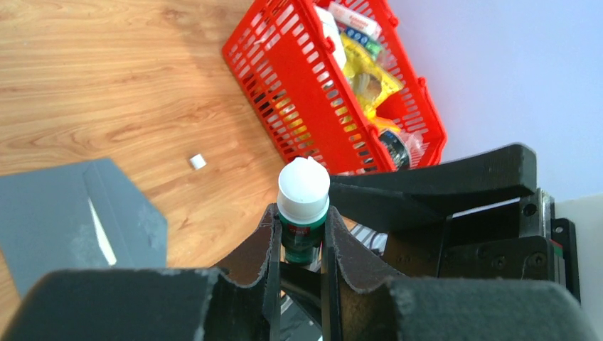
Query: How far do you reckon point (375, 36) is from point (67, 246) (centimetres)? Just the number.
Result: 64.1
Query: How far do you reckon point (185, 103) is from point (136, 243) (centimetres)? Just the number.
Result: 24.6
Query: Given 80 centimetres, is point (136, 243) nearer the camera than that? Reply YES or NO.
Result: YES.
